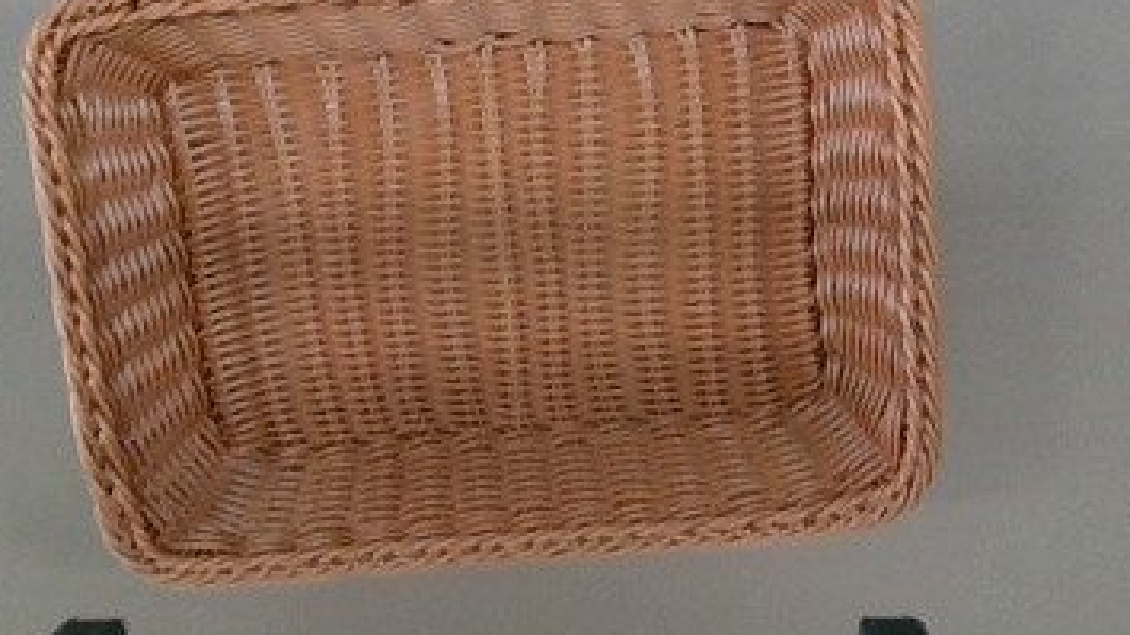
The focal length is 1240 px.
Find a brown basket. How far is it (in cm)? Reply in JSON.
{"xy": [477, 253], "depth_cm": 53.7}
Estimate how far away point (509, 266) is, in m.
0.539
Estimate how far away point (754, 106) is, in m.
0.530
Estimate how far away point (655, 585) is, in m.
0.568
